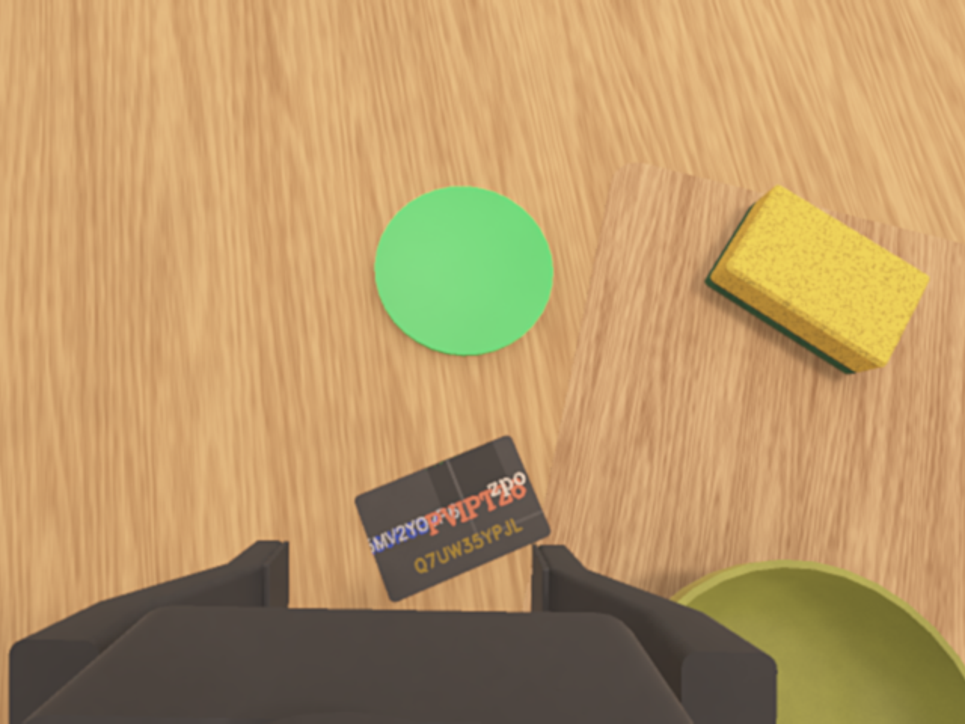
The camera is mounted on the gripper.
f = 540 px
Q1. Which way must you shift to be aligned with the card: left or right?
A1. Right

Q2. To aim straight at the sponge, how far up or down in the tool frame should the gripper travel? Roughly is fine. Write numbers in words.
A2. Up: four inches

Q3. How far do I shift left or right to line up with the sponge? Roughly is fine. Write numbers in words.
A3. Right: eight inches

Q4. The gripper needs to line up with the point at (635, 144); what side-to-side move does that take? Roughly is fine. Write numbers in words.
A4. Right: five inches

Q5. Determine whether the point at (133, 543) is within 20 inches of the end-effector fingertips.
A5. Yes

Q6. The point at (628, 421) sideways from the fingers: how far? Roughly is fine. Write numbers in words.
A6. Right: four inches

